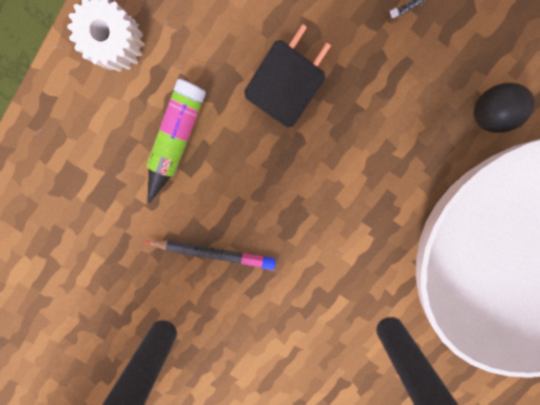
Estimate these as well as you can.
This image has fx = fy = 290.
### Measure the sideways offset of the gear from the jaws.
Left 11.1 centimeters

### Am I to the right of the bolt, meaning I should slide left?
No

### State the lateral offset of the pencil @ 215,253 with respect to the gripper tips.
Left 4.4 centimeters

